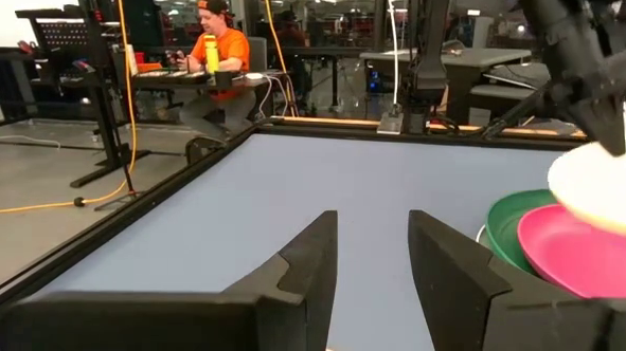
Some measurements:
With respect to the translucent green plate seen at <519, 203>, the fingertips show up on the left side of the frame.
From the camera's view, the hand is located, with respect to the pink plate seen at <606, 265>, on the left.
For the translucent green plate seen at <519, 203> versus the pink plate seen at <606, 265> in the camera frame, the vertical direction is up.
